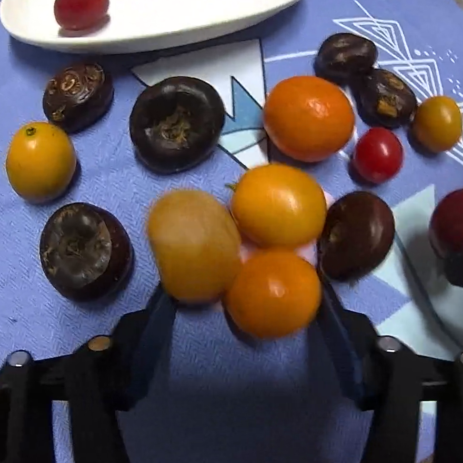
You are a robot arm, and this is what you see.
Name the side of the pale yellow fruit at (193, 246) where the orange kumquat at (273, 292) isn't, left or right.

left

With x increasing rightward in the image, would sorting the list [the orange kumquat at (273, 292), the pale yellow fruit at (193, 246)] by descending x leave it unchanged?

yes

